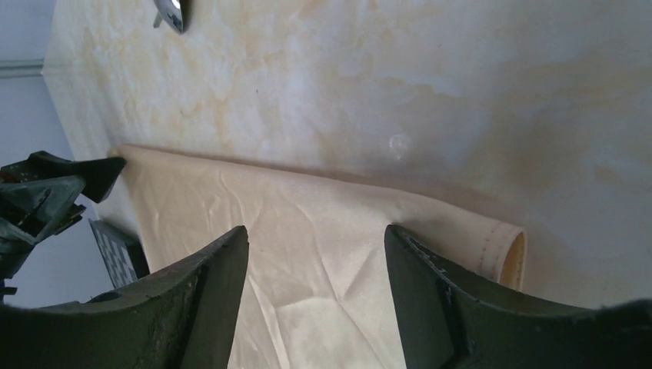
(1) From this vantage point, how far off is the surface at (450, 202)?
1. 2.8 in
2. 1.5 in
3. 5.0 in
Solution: 3. 5.0 in
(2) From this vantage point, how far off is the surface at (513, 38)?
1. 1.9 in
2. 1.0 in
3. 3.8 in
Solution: 3. 3.8 in
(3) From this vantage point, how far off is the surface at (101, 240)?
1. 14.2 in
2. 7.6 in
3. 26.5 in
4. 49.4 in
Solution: 3. 26.5 in
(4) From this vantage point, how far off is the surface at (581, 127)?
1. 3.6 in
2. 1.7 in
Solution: 1. 3.6 in
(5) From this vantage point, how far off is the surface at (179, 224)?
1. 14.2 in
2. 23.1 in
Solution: 1. 14.2 in
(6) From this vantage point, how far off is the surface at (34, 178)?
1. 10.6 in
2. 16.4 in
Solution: 2. 16.4 in
